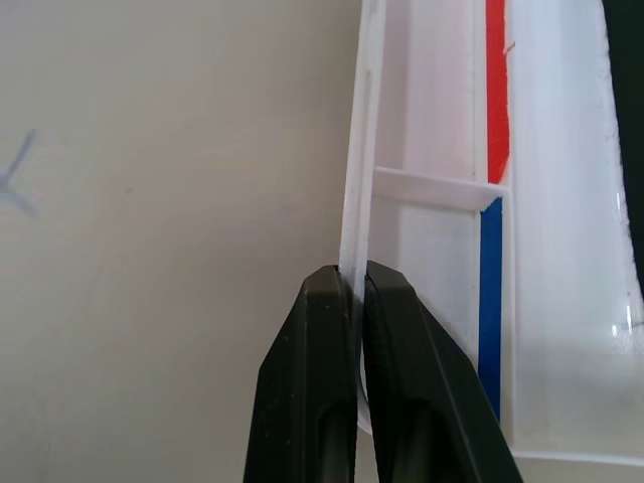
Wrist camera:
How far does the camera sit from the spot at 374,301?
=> 7.4 cm
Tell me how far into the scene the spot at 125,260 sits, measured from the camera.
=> 10.9 cm
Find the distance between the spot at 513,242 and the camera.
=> 12.3 cm
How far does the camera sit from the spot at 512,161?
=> 12.9 cm
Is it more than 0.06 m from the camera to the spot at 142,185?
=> yes
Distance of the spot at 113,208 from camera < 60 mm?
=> no
